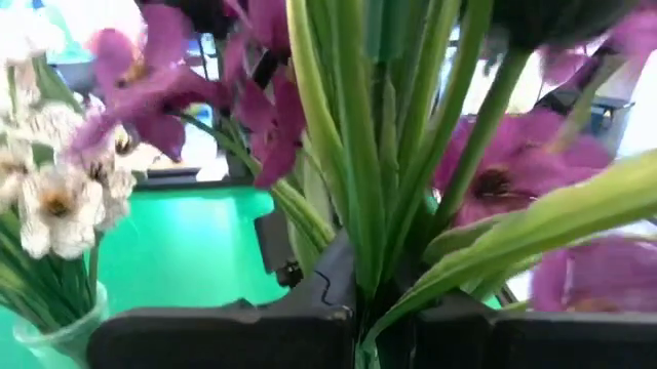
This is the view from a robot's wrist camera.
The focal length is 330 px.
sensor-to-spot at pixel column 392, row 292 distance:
7.2 centimetres
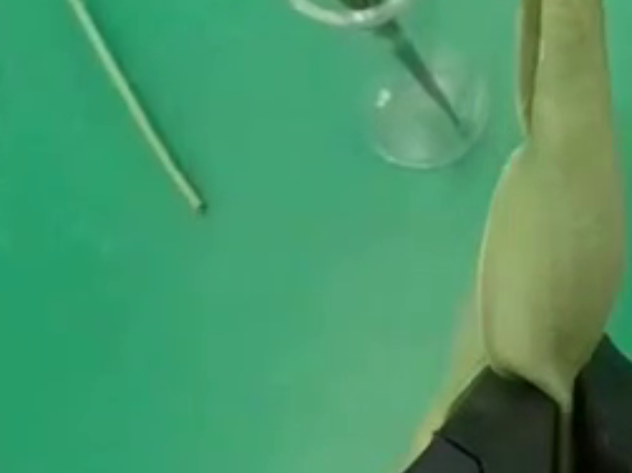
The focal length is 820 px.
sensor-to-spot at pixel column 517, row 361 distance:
8.9 centimetres
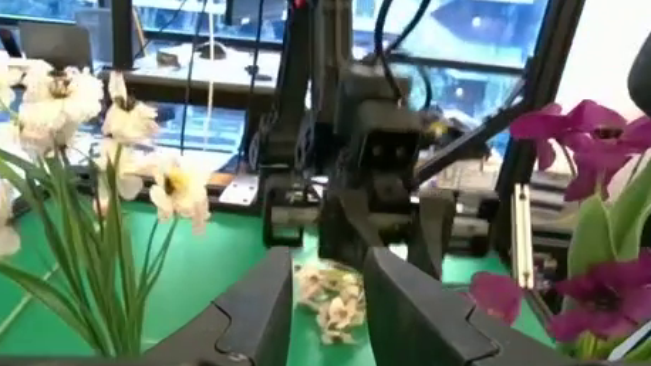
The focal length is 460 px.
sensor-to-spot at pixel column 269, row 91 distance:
103.2 centimetres
